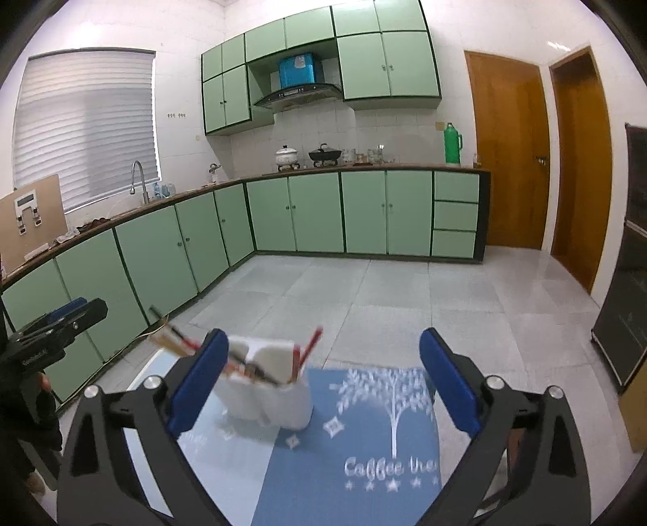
1. How far is the spot at [313, 360] from me, looking through this camera? Use m. Round it.
1.1
2. What's the range from the camera to the cloth @ [363, 444]? Use m. Round it.
0.3
3. Give me the depth of the holder @ [275, 400]. Use m. Round it.
0.3
4. The spot at [334, 323] — depth? Use m. Round it.
1.4
5. the depth at the spot at [271, 124]? Use m. Round it.
2.4
